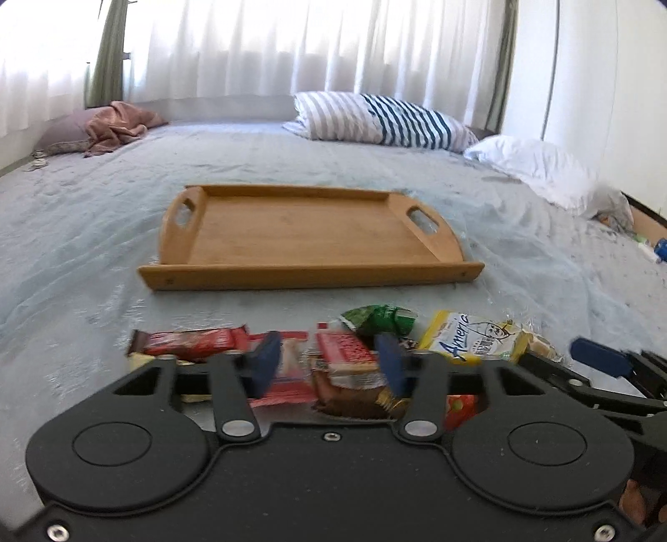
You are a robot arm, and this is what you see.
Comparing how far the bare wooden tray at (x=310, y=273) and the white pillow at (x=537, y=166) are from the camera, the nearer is the bare wooden tray.
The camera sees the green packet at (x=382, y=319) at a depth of 0.24 m.
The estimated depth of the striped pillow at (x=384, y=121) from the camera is 1.25 m.
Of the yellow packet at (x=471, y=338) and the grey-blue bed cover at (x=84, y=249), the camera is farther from the grey-blue bed cover.
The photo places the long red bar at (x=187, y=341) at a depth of 0.20 m.
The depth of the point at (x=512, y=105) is 1.44 m.
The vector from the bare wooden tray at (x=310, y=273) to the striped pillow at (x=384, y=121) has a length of 1.16 m.
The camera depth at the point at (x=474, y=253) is 0.40 m.
